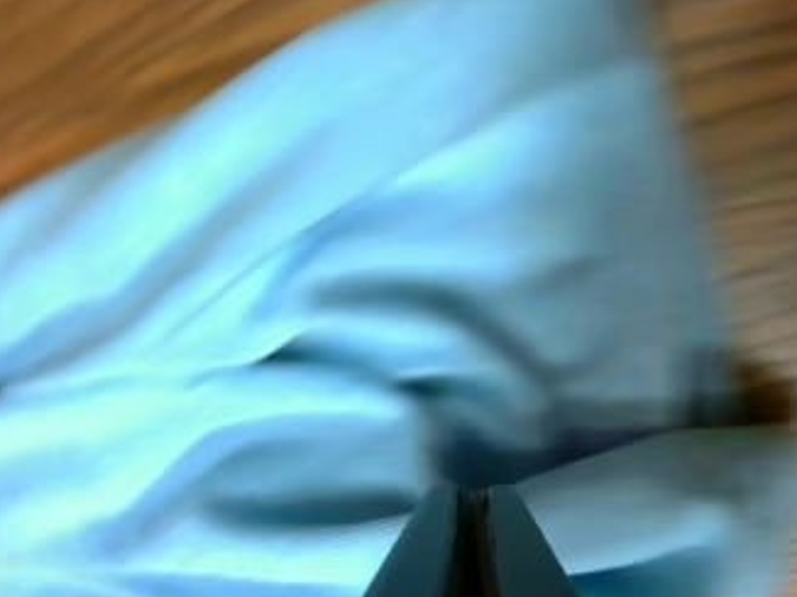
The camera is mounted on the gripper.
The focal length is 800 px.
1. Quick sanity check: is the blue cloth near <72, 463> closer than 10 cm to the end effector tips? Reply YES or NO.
NO.
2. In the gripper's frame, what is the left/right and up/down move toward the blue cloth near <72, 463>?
10.9 cm left and 7.5 cm down.
